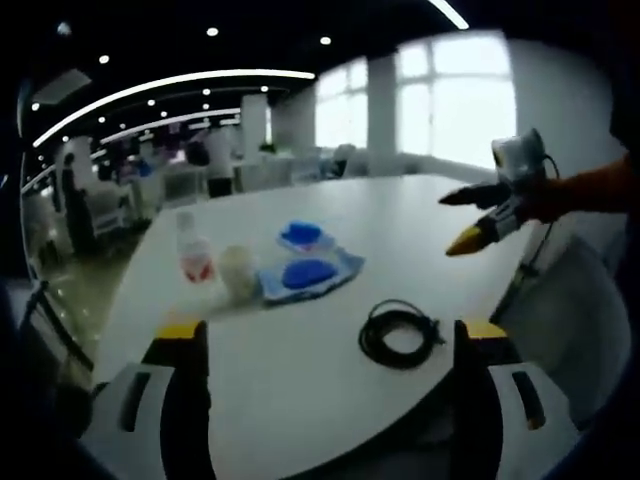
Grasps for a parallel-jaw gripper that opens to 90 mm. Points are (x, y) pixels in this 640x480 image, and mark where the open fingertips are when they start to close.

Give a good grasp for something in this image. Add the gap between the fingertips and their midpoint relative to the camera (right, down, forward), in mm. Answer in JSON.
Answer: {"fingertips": [[399, 306], [405, 334]], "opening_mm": 64, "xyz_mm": [119, 136, 308]}

